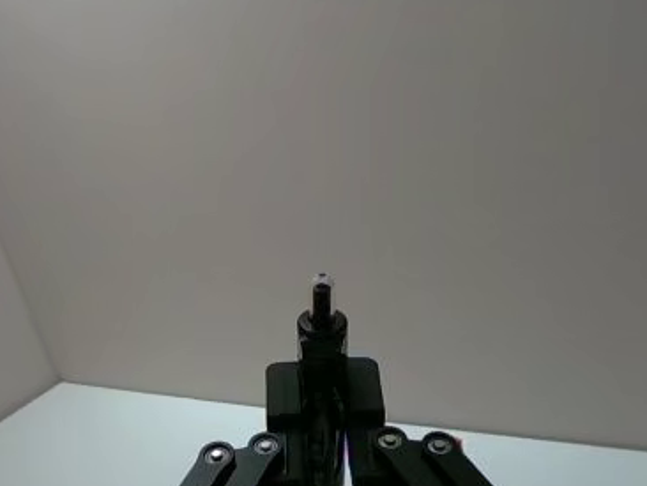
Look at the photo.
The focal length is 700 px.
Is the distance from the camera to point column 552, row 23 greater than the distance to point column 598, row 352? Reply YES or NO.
NO
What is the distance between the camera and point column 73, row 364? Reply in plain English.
0.99 metres or so.
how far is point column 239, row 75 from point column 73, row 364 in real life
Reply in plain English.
0.58 metres
